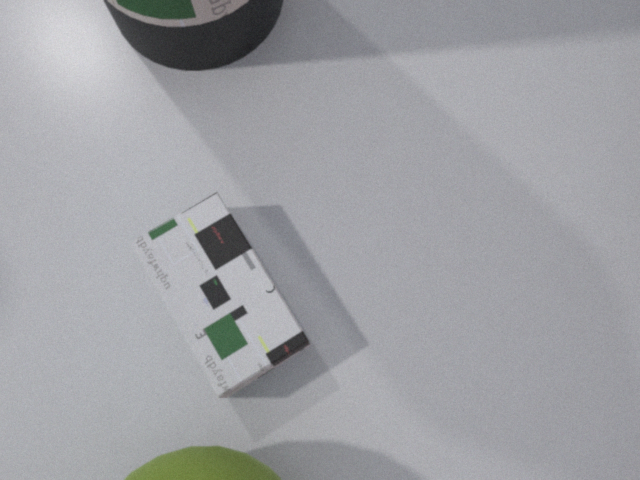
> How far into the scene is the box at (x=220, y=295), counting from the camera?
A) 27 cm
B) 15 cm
A
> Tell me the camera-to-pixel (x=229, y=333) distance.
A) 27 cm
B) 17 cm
A
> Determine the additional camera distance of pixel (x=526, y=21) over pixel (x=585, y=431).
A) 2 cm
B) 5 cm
B
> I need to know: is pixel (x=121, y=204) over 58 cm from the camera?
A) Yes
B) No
B
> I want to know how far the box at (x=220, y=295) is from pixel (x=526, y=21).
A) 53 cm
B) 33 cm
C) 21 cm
C
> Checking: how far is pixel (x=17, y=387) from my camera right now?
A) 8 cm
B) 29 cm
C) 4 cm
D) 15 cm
B
